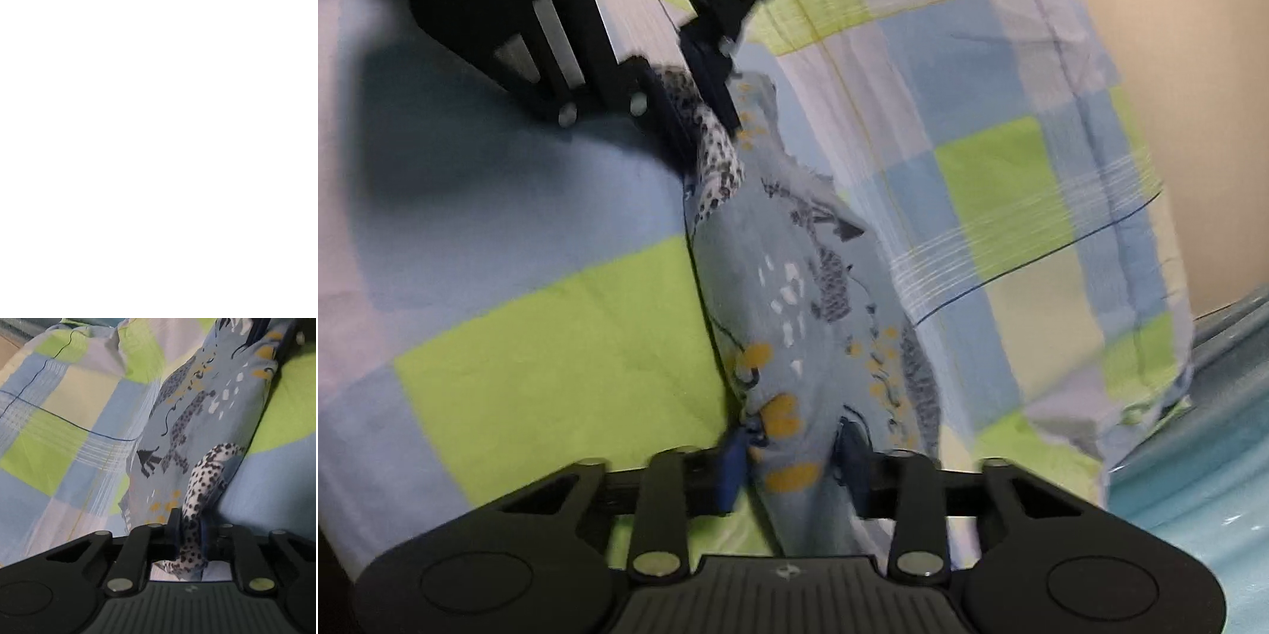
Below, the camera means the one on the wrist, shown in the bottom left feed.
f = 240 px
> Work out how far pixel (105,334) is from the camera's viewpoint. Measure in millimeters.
Approximately 606 mm
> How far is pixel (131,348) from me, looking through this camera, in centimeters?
Approximately 55.9 cm
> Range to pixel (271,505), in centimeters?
Approximately 10.9 cm
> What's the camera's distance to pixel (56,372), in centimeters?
Approximately 54.2 cm
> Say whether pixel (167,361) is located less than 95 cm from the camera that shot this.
Yes
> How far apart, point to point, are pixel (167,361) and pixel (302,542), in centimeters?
Approximately 51.7 cm
